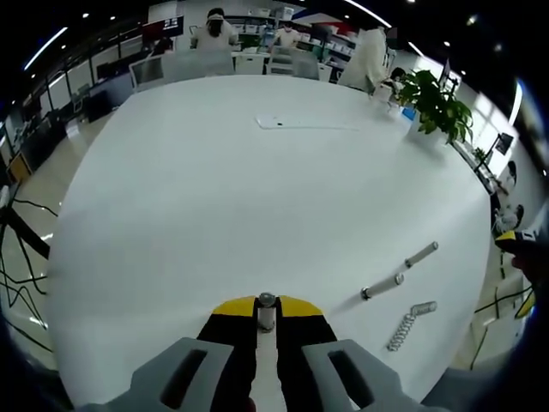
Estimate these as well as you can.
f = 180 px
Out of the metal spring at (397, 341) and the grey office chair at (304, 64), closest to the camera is the metal spring.
